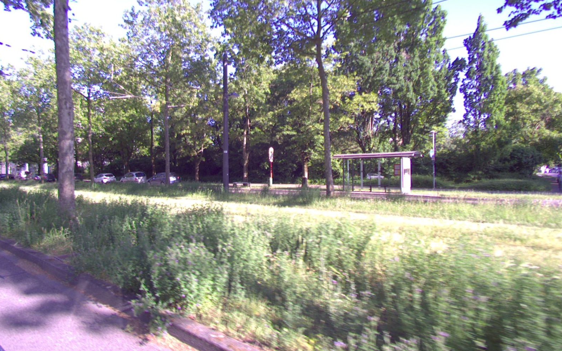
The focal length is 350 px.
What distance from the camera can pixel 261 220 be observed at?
387 inches

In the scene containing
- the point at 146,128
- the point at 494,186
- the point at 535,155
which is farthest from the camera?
the point at 146,128

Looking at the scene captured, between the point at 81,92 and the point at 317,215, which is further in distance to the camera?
the point at 81,92

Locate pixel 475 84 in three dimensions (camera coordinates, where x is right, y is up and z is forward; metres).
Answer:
(16.89, 7.74, 31.40)

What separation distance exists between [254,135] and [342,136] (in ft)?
32.1

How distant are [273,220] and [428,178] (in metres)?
24.0

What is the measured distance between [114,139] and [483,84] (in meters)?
40.1

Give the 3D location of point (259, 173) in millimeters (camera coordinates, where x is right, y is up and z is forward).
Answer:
(-2570, 180, 40690)

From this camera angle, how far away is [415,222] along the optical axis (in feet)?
28.5

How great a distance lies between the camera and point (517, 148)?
32119mm

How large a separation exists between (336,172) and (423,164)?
9.18 m

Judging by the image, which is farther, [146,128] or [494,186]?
[146,128]

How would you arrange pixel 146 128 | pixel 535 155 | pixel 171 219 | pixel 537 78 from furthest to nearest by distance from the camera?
1. pixel 537 78
2. pixel 146 128
3. pixel 535 155
4. pixel 171 219

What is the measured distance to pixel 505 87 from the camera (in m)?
29.8

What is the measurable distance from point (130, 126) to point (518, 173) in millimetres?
40445

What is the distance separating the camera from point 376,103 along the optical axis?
2795cm

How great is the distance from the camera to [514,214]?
1000 cm

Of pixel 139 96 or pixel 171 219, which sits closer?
pixel 171 219

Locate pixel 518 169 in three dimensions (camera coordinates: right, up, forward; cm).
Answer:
(2127, 56, 3280)

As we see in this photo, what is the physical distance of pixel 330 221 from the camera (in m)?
9.49

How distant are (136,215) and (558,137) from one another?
38656mm

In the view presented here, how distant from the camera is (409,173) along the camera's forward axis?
77.9ft

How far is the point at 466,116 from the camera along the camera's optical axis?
31.6m
